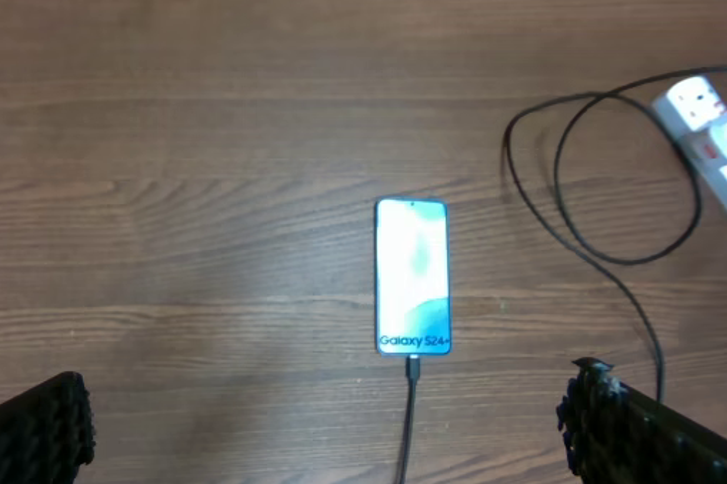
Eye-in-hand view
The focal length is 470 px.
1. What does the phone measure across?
8 cm
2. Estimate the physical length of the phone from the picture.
16 cm
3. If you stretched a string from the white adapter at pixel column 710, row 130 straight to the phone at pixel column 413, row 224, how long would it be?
35 cm
